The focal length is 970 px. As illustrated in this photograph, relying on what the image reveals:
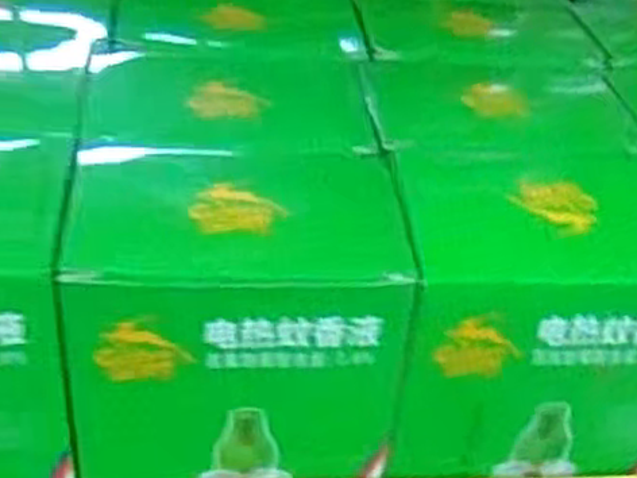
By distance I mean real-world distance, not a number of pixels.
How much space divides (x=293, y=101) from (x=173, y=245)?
0.208 feet

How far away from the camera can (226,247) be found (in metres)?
0.189

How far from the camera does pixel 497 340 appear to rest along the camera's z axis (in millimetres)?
195

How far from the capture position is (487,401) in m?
0.205

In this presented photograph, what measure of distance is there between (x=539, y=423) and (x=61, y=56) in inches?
5.67

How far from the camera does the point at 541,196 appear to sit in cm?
20.8

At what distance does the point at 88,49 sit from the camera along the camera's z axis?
250 mm

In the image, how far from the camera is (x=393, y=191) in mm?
205

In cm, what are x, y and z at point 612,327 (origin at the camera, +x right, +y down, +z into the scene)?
(6.0, 1.8, 19.6)

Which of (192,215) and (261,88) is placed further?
(261,88)

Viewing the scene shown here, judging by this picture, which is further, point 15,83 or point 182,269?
point 15,83

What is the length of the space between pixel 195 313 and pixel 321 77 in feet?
0.281

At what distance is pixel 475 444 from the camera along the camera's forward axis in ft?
0.702

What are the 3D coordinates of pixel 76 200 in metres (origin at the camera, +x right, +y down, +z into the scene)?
(-0.047, -0.007, 0.196)

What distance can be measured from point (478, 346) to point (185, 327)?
59 mm

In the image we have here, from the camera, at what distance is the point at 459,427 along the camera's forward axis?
0.210 metres

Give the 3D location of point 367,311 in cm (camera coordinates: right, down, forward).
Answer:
(1.0, 1.4, 18.9)

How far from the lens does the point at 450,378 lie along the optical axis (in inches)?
7.91

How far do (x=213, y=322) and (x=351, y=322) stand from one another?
27mm

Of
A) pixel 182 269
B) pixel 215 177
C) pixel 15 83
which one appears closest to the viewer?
pixel 182 269

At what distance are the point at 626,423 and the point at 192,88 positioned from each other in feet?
0.425

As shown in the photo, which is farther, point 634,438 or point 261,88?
point 261,88

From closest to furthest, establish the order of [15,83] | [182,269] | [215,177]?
1. [182,269]
2. [215,177]
3. [15,83]
